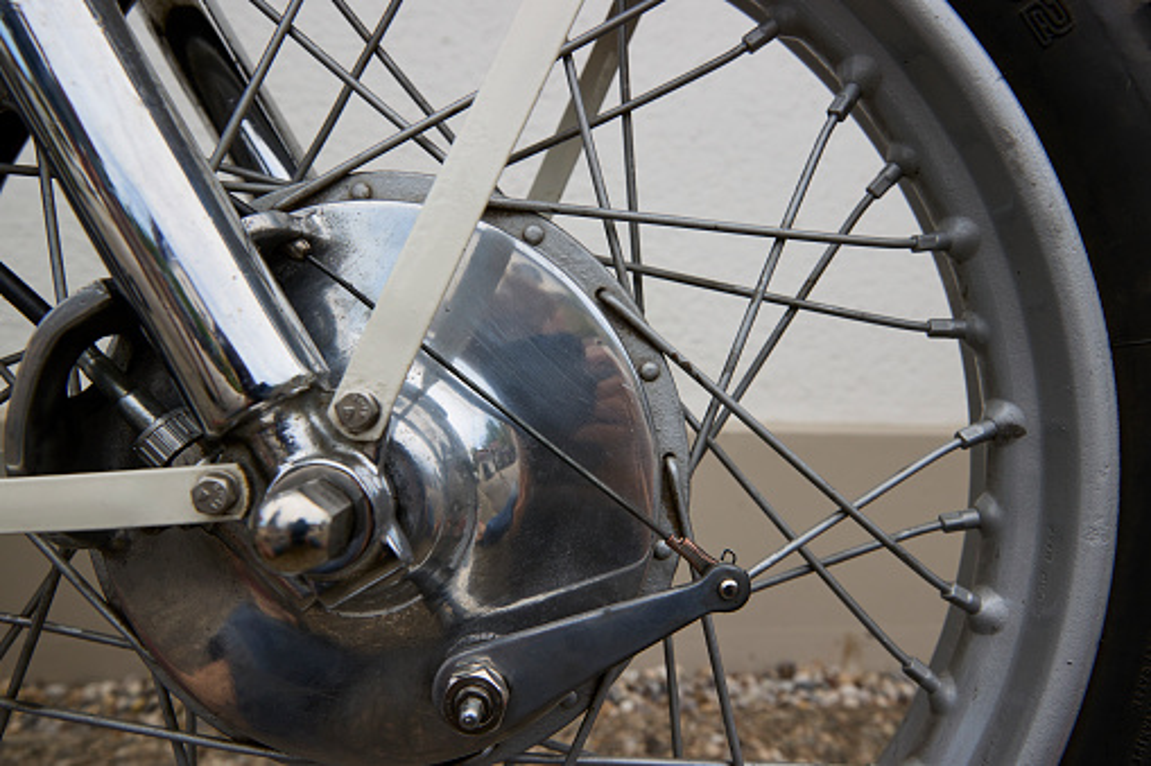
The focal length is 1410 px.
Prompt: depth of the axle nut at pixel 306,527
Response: Approximately 368 millimeters.

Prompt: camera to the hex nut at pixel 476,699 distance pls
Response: Its depth is about 406 millimeters.

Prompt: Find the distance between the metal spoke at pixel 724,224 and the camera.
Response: The camera is 437 millimeters from the metal spoke at pixel 724,224.

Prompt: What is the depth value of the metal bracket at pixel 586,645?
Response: 411 millimeters from the camera.

